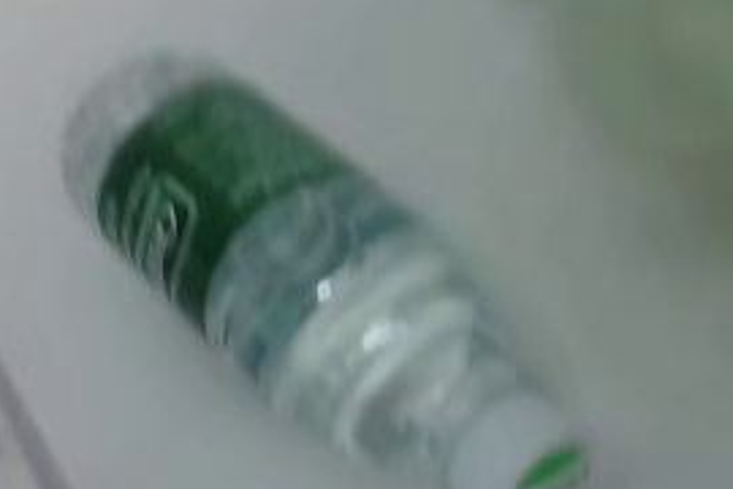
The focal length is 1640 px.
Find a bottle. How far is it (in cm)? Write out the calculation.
Pixel: (351, 316)
Edge pixels: (249, 376), (413, 214)
Span in the image = √((413 − 249)² + (376 − 214)²) = 231 px
Actual span ≈ 5.6 cm
Depth = focal length × actual span / span in the image = 1640 × 5.6 / 231 = 39.8 cm
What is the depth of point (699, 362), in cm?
41.6
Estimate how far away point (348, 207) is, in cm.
40.3
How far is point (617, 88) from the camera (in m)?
0.464
